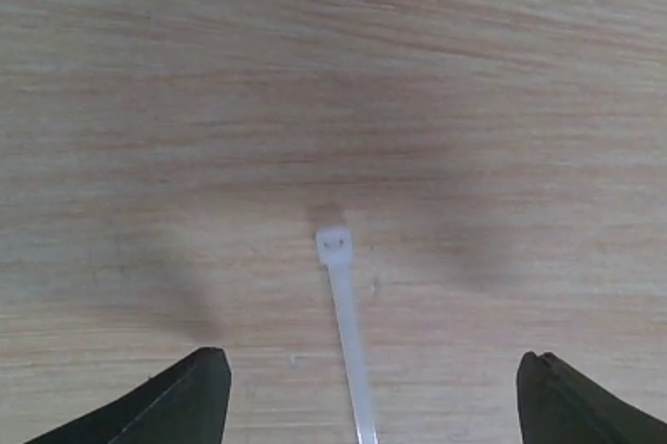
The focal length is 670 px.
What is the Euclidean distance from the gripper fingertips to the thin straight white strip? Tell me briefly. approx 3.0 cm
